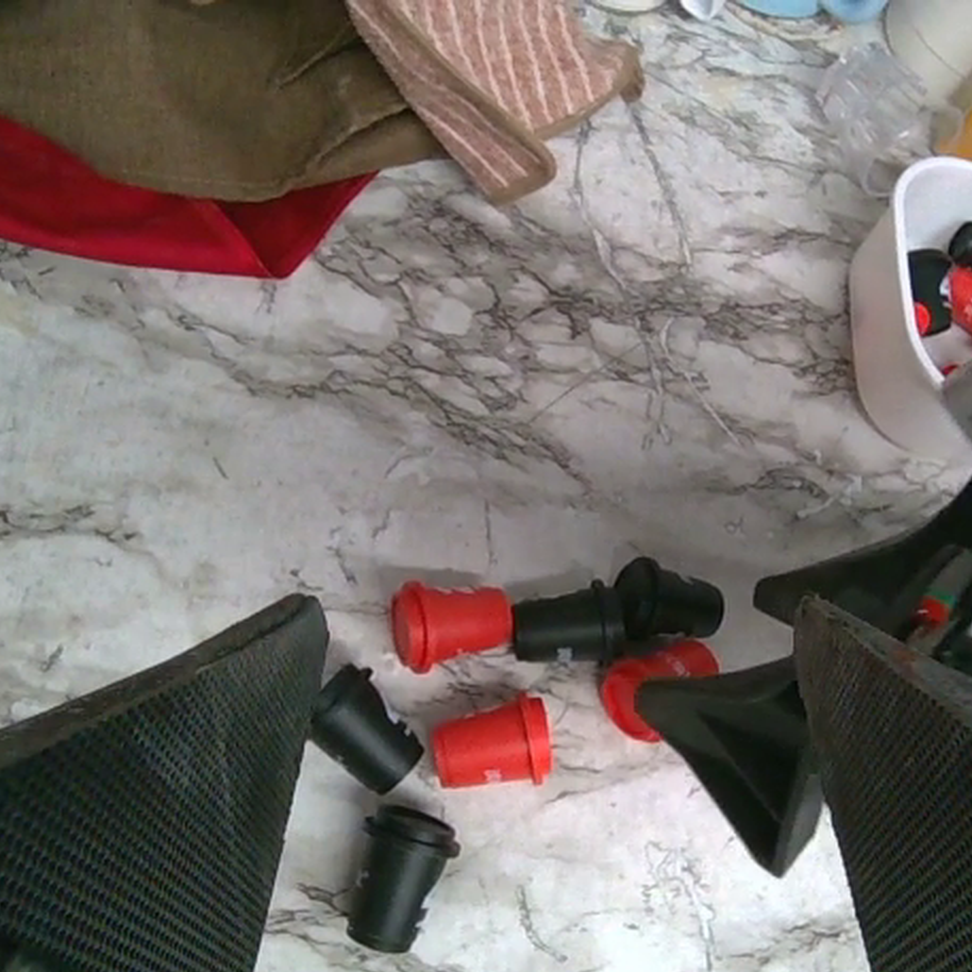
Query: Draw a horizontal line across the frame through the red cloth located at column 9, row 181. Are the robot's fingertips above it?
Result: No
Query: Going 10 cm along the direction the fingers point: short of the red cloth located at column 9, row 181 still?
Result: Yes
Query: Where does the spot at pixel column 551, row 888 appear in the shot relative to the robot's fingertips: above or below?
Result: Below
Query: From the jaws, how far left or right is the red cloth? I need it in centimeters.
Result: 22.3 cm to the left
